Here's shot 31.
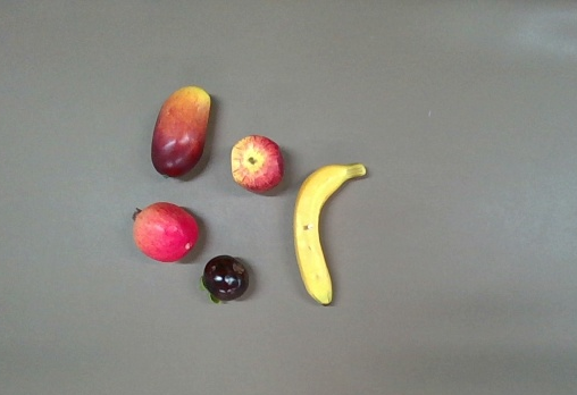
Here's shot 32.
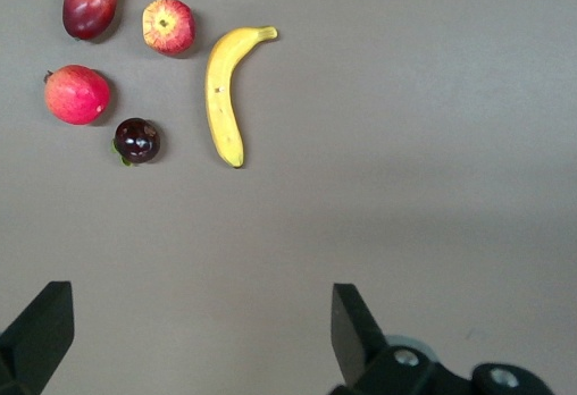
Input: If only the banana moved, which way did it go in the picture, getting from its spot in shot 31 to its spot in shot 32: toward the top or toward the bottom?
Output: toward the top
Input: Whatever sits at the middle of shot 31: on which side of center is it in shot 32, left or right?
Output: left
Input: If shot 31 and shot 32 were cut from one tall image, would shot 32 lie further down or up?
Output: down
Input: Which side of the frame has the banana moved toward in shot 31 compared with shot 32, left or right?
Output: right
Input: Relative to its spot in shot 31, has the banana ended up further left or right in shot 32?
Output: left
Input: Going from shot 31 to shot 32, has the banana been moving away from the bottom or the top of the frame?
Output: the bottom
